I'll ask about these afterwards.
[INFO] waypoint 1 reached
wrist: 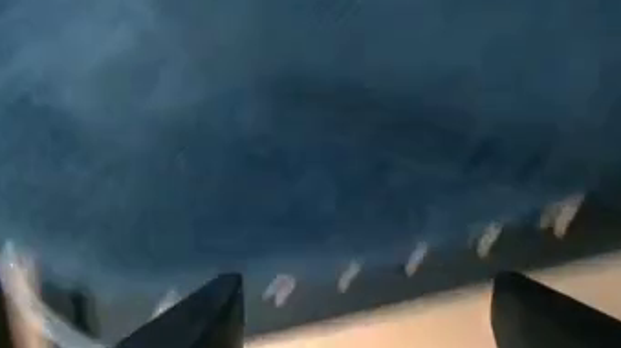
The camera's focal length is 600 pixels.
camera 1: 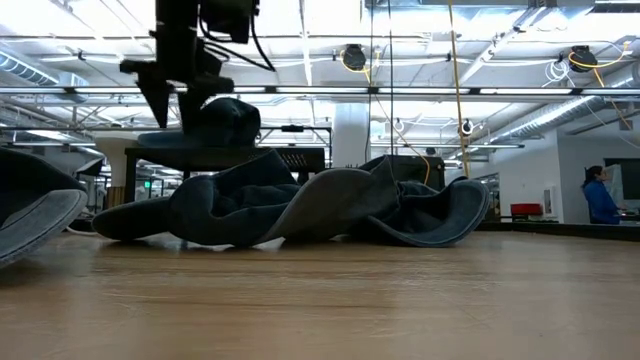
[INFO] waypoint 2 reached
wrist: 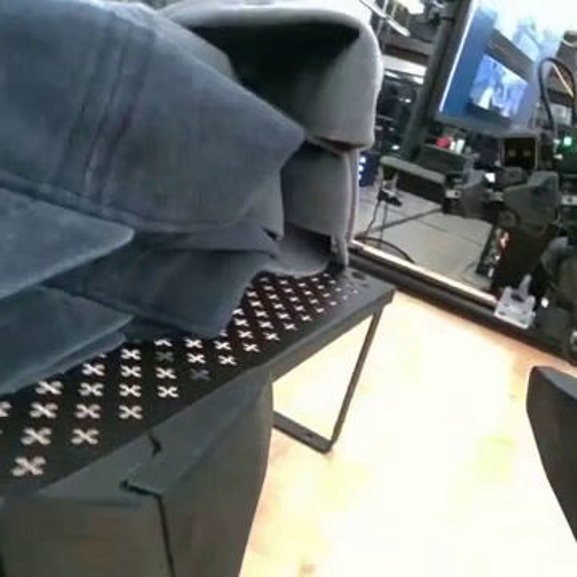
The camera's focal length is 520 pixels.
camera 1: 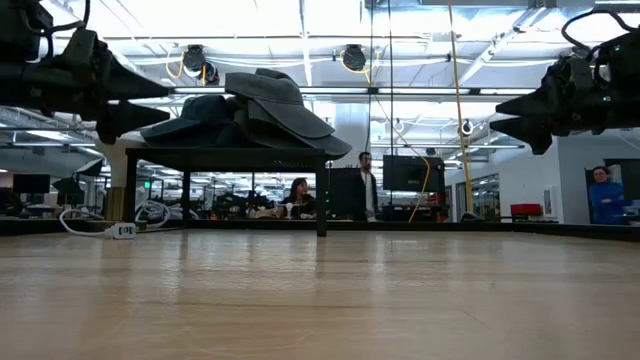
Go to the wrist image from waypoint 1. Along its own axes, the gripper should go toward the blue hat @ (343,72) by 0.003 metres to the left and 0.035 metres up.
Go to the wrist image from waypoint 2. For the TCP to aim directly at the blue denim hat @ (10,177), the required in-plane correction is 0.089 metres to the left and 0.040 metres up.
